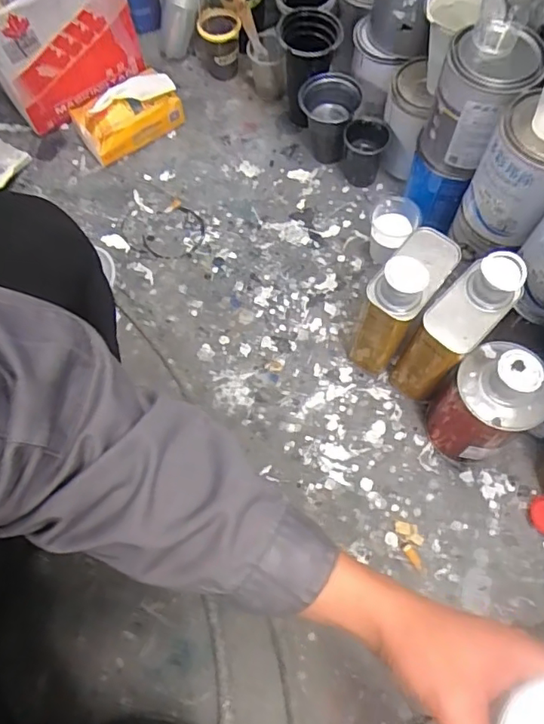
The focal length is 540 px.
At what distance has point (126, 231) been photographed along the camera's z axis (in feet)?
2.81

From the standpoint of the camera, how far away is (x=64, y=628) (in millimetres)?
629

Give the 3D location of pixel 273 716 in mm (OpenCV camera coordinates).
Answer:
(2, 388, 590)

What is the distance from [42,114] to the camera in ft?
2.98

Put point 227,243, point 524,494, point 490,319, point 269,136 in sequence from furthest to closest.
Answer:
point 269,136
point 227,243
point 524,494
point 490,319

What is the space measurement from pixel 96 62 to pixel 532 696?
100.1 cm

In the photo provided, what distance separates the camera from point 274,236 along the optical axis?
0.84 m

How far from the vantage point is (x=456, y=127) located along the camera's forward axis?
2.118 feet

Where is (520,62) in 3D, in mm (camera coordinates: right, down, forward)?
(269, -323, 590)

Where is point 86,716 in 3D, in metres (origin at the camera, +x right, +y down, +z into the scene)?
(-0.205, 0.391, 0.595)

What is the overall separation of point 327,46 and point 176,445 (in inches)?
27.87

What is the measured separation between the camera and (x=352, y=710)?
1.942 ft

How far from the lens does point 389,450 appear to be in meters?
0.70

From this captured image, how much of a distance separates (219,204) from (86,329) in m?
0.57

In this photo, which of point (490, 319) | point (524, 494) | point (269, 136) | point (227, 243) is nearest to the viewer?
point (490, 319)

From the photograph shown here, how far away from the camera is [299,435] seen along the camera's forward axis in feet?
2.34

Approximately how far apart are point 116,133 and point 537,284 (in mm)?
673

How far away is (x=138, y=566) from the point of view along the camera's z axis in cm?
35.8

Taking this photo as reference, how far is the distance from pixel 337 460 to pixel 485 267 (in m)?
0.30

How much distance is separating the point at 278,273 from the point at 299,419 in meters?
0.23

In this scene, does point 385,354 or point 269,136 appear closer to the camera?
point 385,354

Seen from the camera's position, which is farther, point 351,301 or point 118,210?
point 118,210

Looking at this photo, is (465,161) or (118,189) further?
(118,189)
